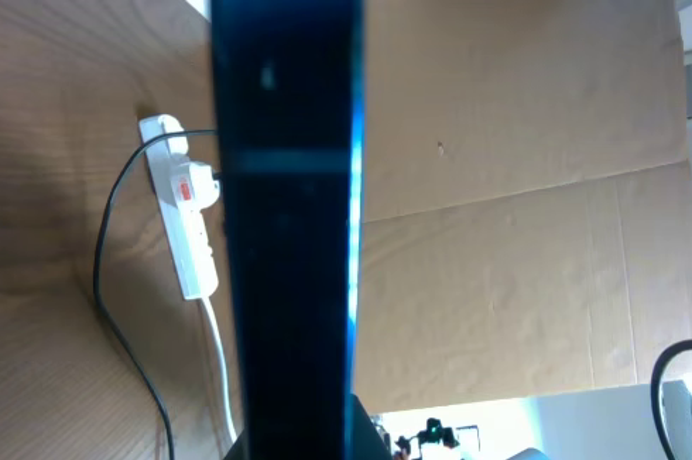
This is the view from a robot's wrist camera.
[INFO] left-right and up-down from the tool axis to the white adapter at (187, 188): 13.9 cm left and 7.9 cm down
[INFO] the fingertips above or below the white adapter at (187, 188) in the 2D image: below
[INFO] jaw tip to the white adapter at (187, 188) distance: 42.8 cm
